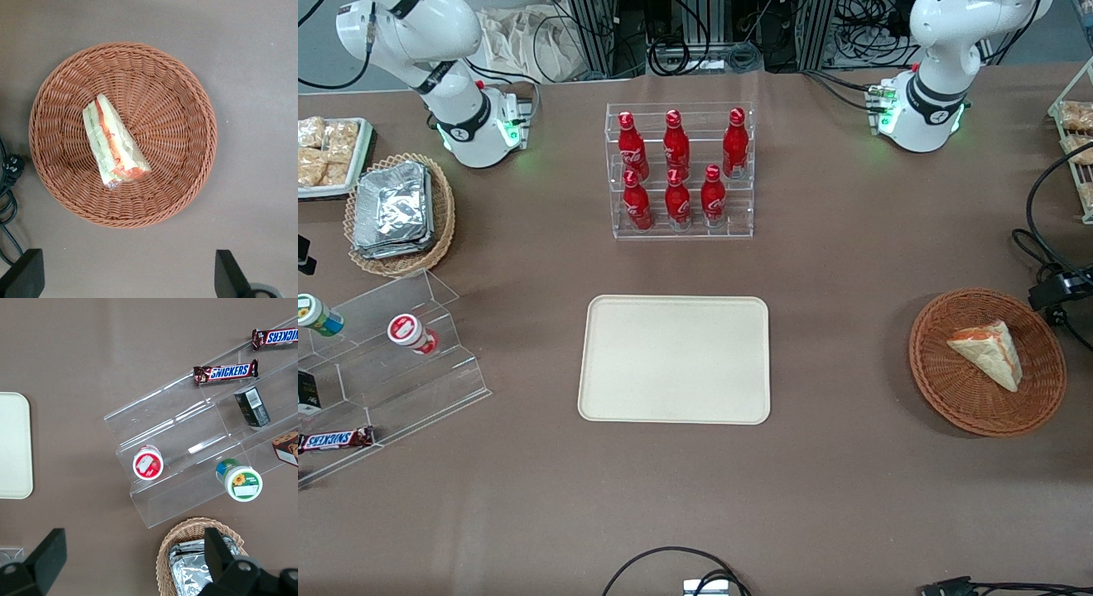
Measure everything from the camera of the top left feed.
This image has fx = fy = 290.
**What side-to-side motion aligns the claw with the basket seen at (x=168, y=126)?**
My estimate is 3.9 centimetres to the right.

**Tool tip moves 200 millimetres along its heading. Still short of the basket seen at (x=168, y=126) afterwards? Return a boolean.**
True

